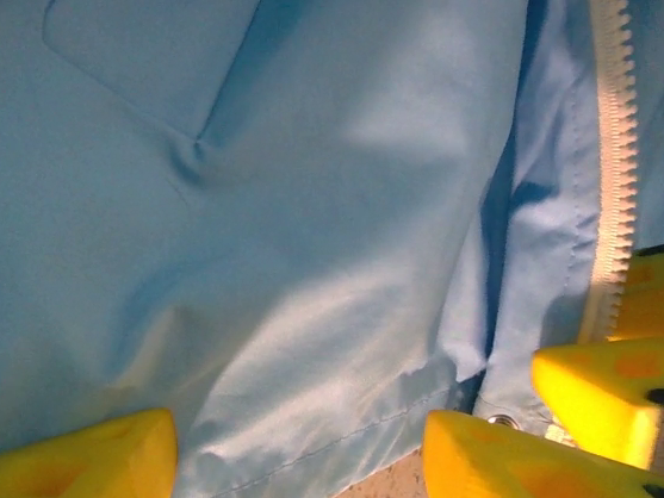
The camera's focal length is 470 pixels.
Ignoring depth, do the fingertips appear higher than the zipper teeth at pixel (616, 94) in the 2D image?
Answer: No.
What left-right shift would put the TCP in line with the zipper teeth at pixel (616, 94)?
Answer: 7.9 centimetres right or so.
